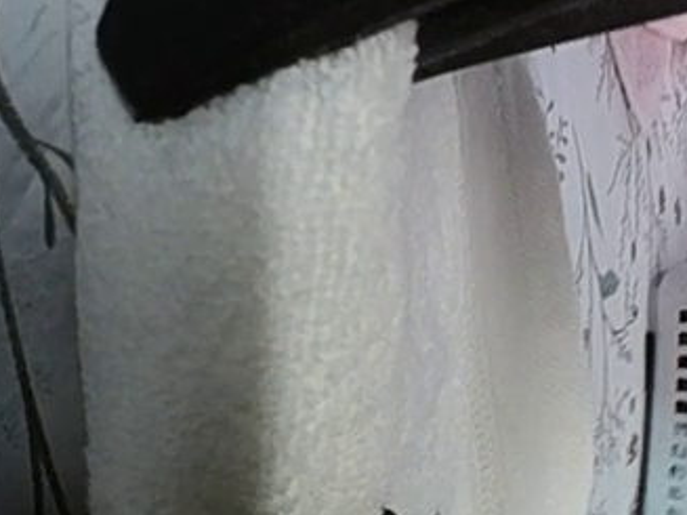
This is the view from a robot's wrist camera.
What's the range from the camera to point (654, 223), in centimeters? 33.8 cm
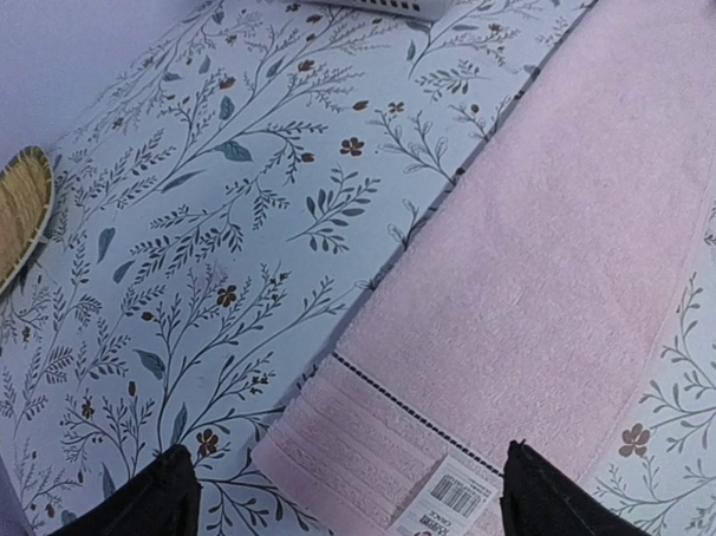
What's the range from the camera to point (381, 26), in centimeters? 31.1 cm
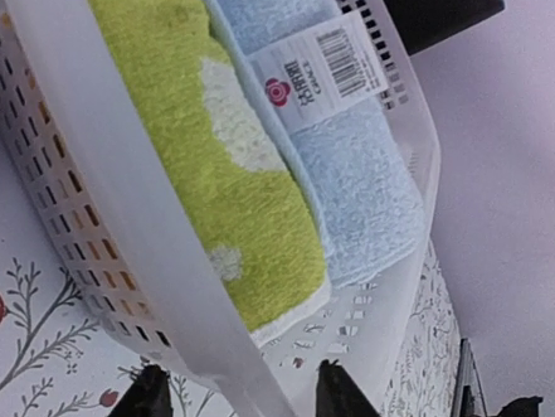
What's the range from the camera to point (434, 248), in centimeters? 74.8 cm
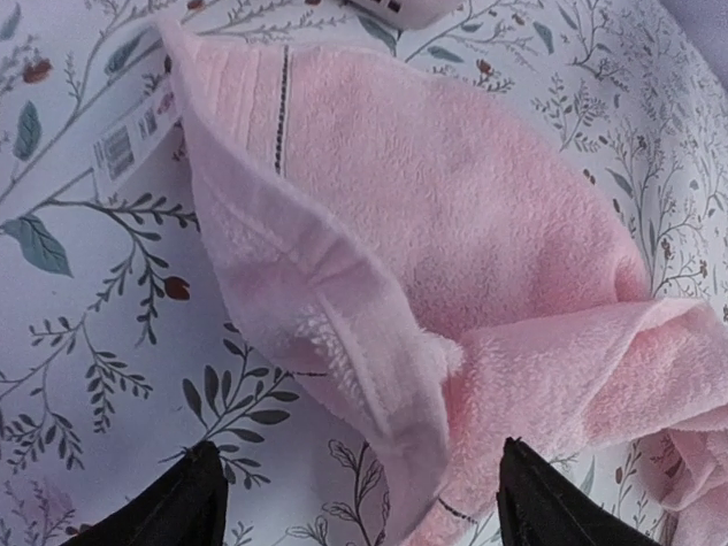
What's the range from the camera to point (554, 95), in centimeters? 21.8 cm
